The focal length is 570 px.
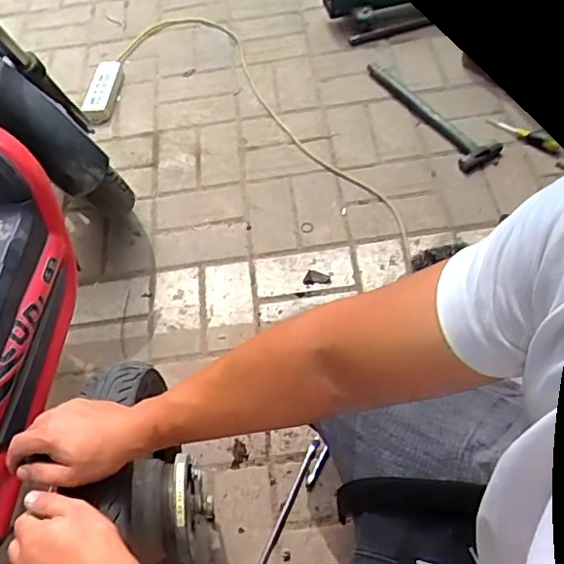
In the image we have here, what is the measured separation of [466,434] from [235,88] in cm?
94.9

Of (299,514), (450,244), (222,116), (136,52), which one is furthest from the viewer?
(136,52)

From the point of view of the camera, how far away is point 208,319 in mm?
1037

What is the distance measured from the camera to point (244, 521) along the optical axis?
0.848 metres

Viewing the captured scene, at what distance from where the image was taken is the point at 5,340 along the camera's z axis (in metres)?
0.692

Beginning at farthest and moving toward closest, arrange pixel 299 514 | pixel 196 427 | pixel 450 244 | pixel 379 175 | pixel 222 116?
pixel 222 116 → pixel 379 175 → pixel 450 244 → pixel 299 514 → pixel 196 427

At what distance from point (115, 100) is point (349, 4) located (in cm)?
58.8

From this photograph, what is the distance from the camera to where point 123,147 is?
4.198 feet

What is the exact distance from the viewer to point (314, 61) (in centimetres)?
121.2

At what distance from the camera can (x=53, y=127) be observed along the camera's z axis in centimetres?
90.4

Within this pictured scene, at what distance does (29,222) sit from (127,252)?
38.9 cm

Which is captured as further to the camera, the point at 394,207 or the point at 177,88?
the point at 177,88

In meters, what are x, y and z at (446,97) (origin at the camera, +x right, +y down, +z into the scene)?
(0.319, -0.356, 1.104)

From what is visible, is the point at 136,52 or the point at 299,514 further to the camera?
the point at 136,52

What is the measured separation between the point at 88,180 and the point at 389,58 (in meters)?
0.642

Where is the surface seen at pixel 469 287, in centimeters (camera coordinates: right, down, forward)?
(11.2, 0.3, 34.3)

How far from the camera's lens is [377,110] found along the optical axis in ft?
3.688

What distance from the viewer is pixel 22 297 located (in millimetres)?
723

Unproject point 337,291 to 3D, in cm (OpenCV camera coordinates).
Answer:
(9.9, 1.6, 100.8)

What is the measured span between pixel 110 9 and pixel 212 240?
0.860 metres

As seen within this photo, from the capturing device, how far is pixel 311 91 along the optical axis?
1195 mm

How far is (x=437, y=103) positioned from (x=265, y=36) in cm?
40.5

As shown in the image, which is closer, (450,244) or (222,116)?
(450,244)
